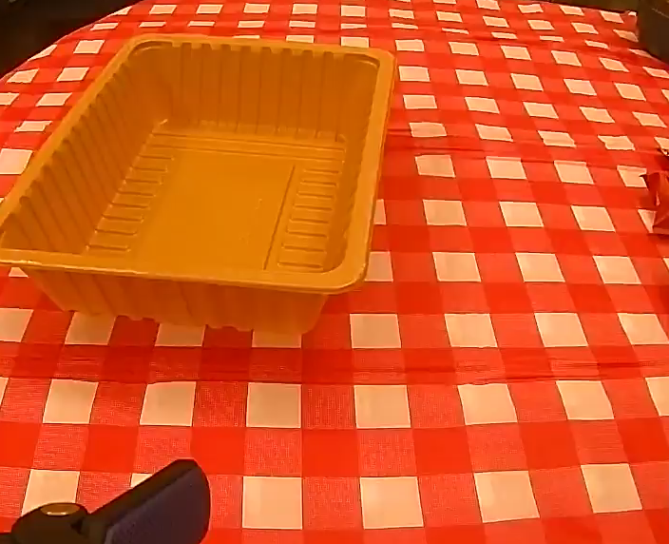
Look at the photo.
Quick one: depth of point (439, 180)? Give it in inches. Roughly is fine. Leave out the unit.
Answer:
20
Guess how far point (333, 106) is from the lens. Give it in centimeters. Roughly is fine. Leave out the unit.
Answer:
54
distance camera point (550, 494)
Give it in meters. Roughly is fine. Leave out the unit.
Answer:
0.32
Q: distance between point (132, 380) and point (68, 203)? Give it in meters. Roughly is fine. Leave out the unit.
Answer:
0.13
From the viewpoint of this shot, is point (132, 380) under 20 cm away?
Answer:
No
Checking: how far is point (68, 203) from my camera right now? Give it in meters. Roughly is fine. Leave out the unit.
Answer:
0.43
